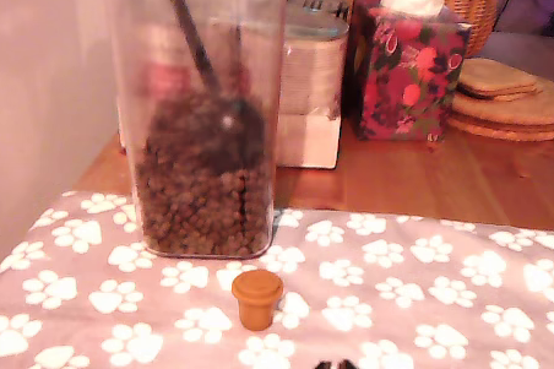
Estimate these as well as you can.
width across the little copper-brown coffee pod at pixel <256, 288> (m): 0.023
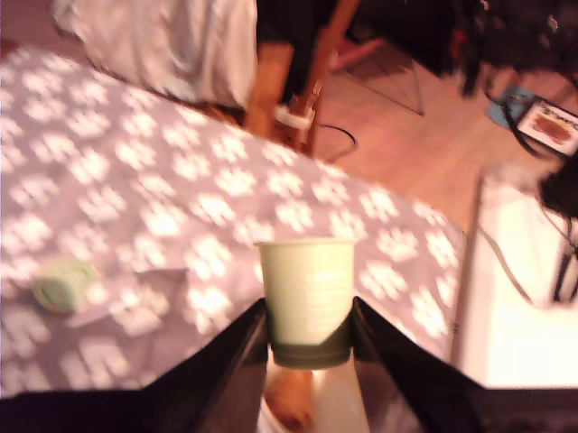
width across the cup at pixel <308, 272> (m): 0.025
